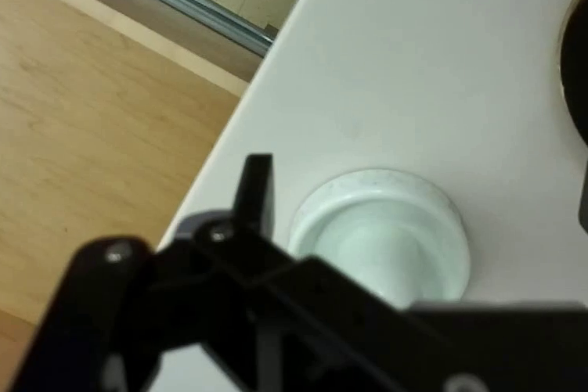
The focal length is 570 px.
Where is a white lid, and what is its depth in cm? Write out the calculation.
Location: (385, 244)
Opposite edges: (311, 193), (469, 272)
Apparent size = √((469 - 311)² + (272 - 193)²) = 177 px
True size ≈ 9.4 cm
Distance from the camera = focal length × true size / apparent size = 570 × 9.4 / 177 = 30.3 cm
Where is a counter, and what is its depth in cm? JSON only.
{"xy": [456, 25], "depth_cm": 27.5}
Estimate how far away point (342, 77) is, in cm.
28.8
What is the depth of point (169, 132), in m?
0.49
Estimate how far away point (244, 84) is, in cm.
34.4
